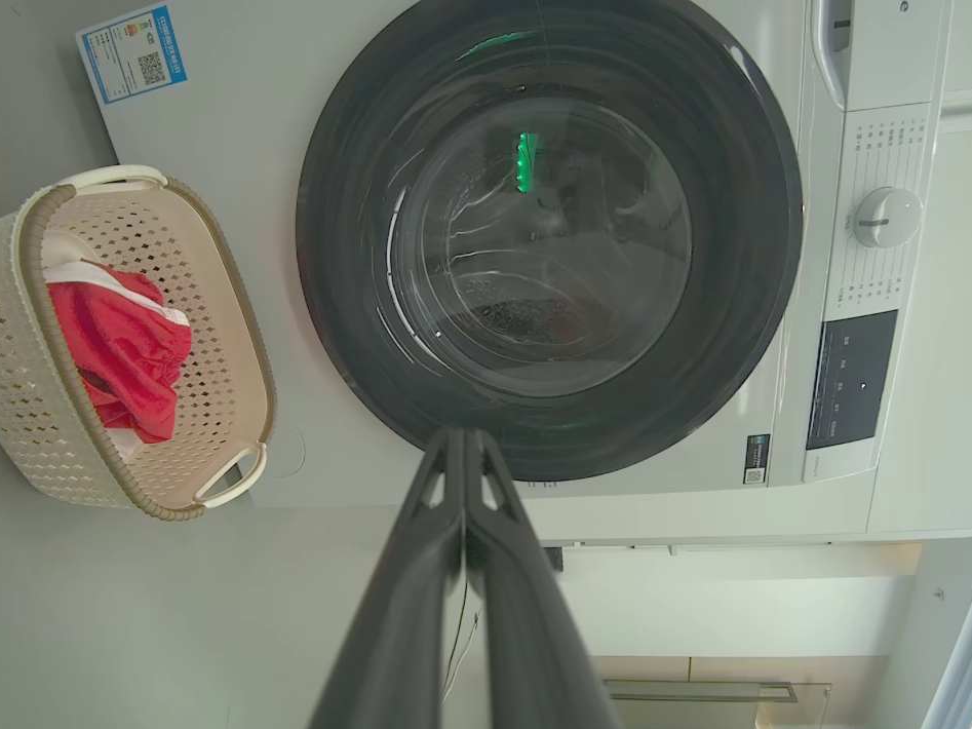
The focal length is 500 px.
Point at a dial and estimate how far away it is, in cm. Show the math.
Pixel: (887, 219)
Endpoints: (855, 215), (921, 219)
Apparent span = √((921 - 855)² + (219 - 215)²) = 66 px
True span ≈ 6.1 cm
Depth = focal length · true span / apparent span = 500 · 6.1 / 66 = 46.2 cm
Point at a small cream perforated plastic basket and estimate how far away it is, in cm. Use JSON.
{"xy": [226, 378], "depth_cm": 51.3}
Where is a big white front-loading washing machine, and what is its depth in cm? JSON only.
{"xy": [564, 198], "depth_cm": 48.4}
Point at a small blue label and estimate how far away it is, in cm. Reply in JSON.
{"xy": [129, 47], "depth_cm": 45.0}
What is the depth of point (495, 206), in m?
0.499
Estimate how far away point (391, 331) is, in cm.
51.1
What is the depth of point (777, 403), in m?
0.544
